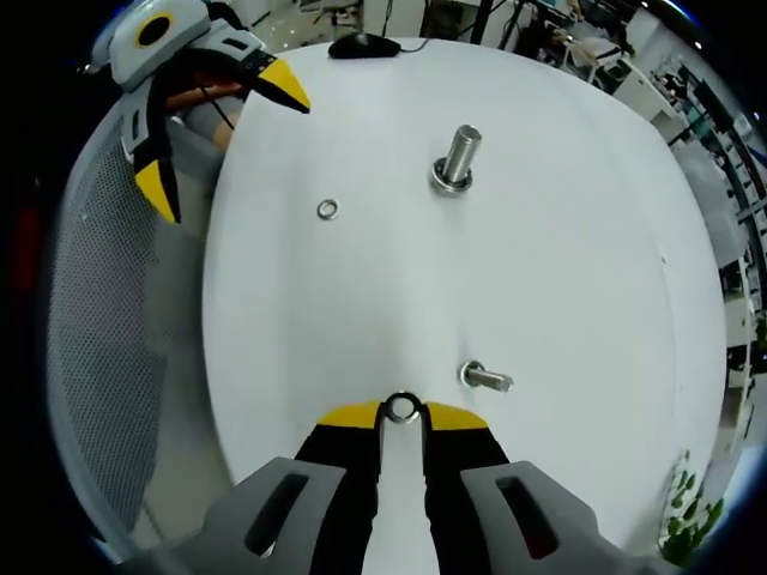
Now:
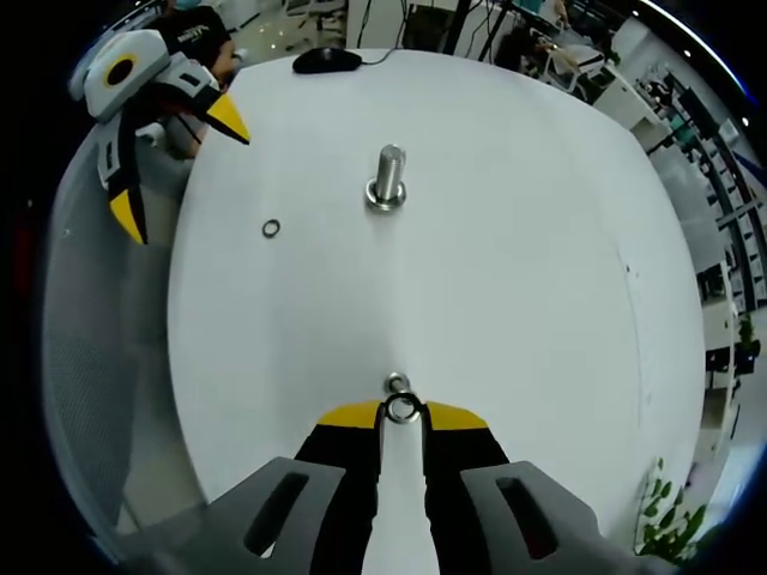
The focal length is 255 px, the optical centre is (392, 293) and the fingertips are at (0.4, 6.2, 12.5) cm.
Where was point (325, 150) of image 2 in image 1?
[379, 132]
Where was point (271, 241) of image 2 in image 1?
[328, 223]
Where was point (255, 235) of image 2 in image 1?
[309, 216]
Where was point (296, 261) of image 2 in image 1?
[358, 244]
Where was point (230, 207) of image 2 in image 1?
[276, 188]
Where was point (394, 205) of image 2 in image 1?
[461, 188]
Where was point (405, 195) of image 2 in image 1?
[471, 178]
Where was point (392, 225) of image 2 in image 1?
[459, 209]
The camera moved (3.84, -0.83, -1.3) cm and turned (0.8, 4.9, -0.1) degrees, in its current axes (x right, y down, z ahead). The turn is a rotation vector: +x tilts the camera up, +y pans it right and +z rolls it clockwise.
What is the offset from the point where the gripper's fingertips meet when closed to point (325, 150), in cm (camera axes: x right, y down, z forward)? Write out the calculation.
Same point in image 1: (379, 132)
Lens distortion: too large to triangulate
Estimated depth ≈ 23.3 cm
Right of the camera ≈ -7.1 cm
Down from the camera ≈ -15.2 cm
Offset = (right, down, depth) − fingertips = (-7.1, -15.2, 23.3) − (0.4, 6.2, 12.5) = (-7.5, -21.4, 10.8) cm
Would the fingertips close on that exact spot? no
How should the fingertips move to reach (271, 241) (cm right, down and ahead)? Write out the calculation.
Same point in image 1: (328, 223)
Lens distortion: too large to triangulate
Estimated depth ≈ 20.3 cm
Right of the camera ≈ -10.6 cm
Down from the camera ≈ -4.6 cm
Offset = (right, down, depth) − fingertips = (-10.6, -4.6, 20.3) − (0.4, 6.2, 12.5) = (-11.0, -10.8, 7.8) cm
Would the fingertips close on that exact spot? no
